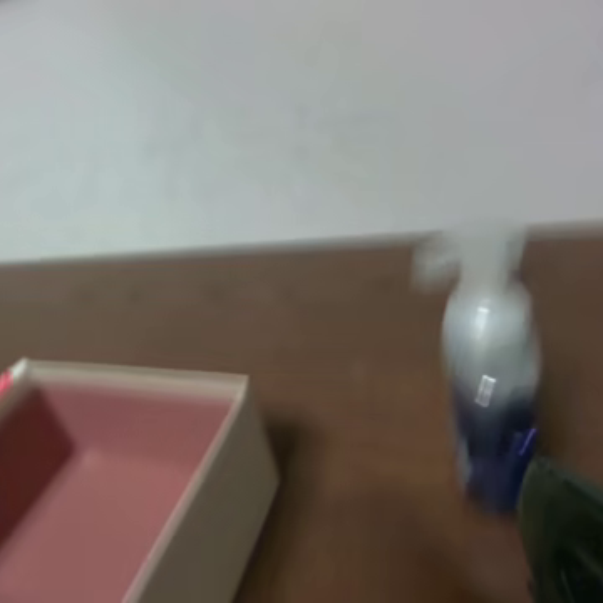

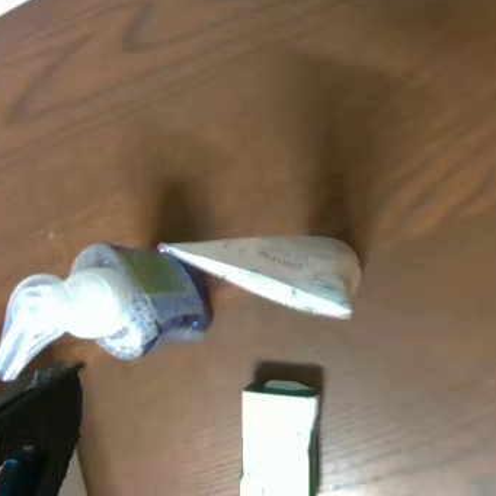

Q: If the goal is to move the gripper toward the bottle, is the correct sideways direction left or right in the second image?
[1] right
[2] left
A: [2]
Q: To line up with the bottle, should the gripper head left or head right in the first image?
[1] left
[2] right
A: [2]
